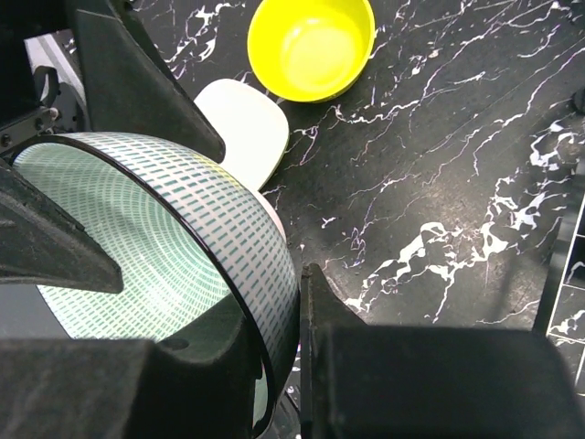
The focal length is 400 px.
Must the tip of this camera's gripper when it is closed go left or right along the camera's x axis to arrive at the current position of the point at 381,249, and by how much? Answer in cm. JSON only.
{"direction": "right", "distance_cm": 8.7}

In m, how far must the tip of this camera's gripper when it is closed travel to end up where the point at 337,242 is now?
0.237

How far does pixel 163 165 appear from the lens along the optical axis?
3.81 inches

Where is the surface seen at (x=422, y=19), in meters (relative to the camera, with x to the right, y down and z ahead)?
(0.122, -0.187, 0.366)

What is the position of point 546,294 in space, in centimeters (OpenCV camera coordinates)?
(18.6, 5.5, 28.1)

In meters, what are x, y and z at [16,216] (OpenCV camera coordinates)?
(-0.078, -0.001, 0.115)

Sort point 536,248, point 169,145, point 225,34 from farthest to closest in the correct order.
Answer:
point 225,34 > point 536,248 > point 169,145

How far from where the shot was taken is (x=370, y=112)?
377mm

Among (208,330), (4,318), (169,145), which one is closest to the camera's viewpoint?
(208,330)

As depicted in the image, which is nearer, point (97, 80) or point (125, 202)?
point (125, 202)

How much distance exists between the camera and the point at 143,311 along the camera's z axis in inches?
6.14

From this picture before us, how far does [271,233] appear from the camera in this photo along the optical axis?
0.109m

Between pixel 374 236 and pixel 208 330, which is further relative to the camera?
pixel 374 236

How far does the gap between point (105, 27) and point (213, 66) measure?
0.845 ft

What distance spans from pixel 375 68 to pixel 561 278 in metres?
0.242

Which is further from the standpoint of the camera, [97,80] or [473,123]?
[473,123]

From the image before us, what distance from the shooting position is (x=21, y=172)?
0.402ft

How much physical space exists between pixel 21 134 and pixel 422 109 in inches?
12.22

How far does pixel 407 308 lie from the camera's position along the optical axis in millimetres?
361

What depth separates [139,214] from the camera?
5.84 inches

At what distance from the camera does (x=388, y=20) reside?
37.6cm

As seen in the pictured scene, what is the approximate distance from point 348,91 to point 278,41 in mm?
82

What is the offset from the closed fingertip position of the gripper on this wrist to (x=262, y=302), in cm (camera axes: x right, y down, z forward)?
(-0.4, 0.1, -5.4)

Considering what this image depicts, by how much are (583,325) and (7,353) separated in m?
0.402

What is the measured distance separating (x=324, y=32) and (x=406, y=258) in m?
0.227

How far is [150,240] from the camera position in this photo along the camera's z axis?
6.14 inches

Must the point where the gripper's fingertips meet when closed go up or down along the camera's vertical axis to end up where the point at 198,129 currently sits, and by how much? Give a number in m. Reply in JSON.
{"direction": "up", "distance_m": 0.063}
